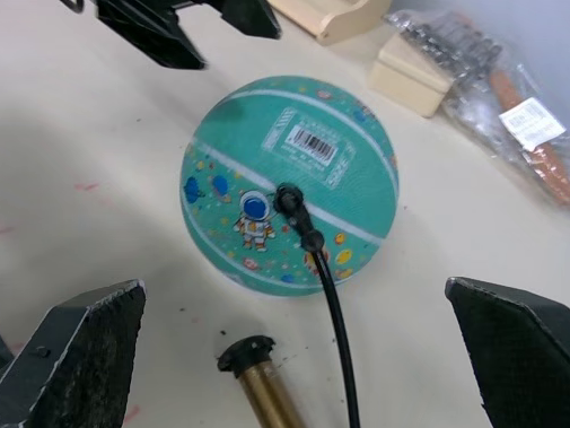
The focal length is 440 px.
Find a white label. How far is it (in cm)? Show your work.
Location: (528, 121)
Edge pixels: (515, 138), (547, 110)
Size in pixels = sqrt((547 - 515)^2 + (138 - 110)^2) = 43 px
Physical size: about 5.1 cm
Depth = focal length * physical size / size in pixels = 440 * 5.1 / 43 = 52.2 cm
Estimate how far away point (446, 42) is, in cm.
60.2
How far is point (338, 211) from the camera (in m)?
0.293
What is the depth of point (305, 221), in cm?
27.4
